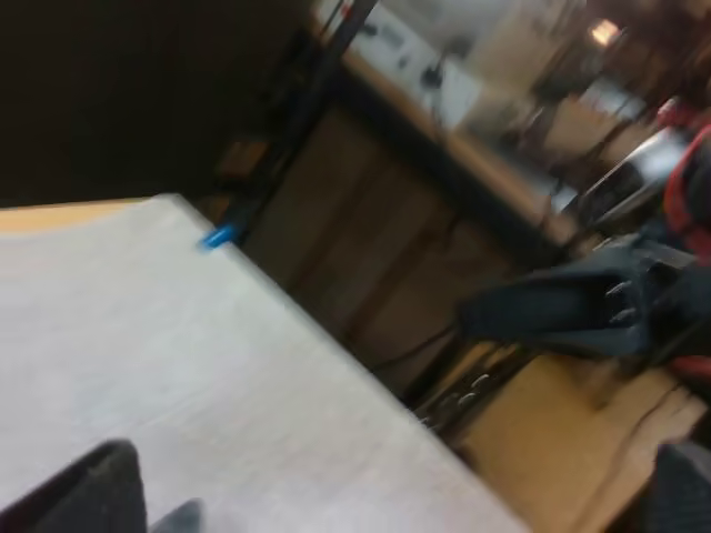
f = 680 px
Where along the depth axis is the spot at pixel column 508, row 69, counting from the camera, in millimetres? Its depth is about 1206 millimetres.
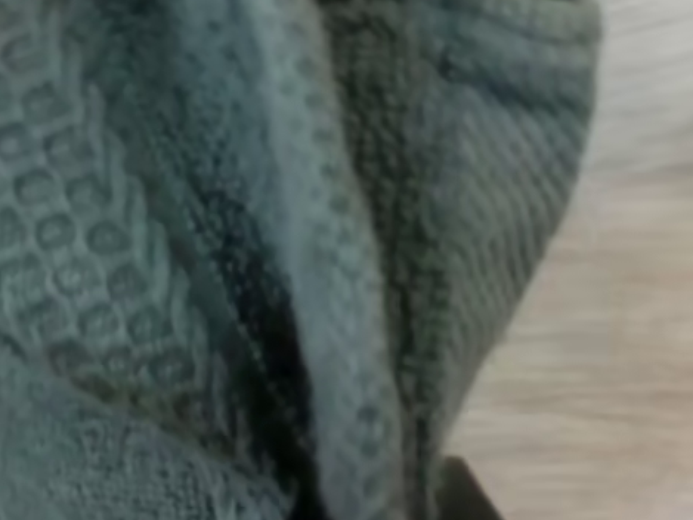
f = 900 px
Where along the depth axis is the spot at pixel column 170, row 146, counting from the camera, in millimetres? Its depth is about 138 millimetres.
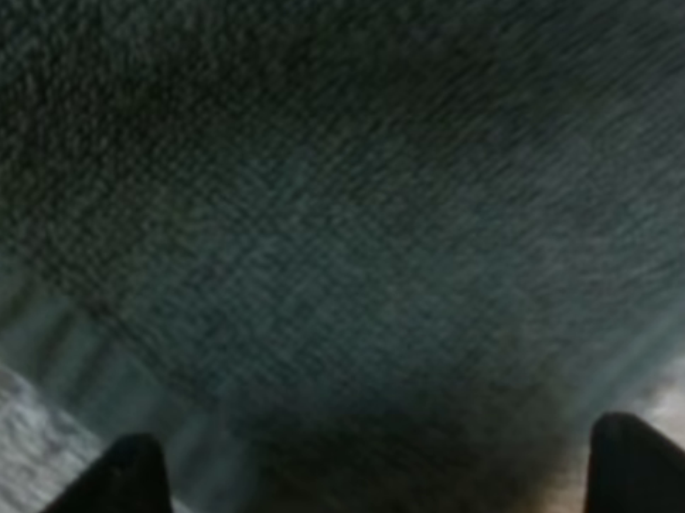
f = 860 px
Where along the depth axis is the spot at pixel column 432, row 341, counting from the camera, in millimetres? Its depth is about 114 millimetres.
